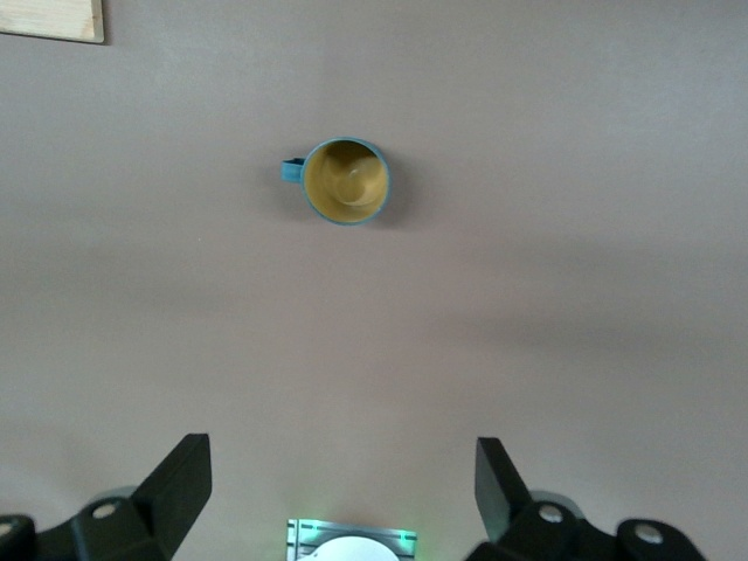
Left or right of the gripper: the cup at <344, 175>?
Left

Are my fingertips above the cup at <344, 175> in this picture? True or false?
False

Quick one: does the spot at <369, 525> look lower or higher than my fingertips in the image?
Lower

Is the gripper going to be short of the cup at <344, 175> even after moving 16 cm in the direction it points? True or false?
True

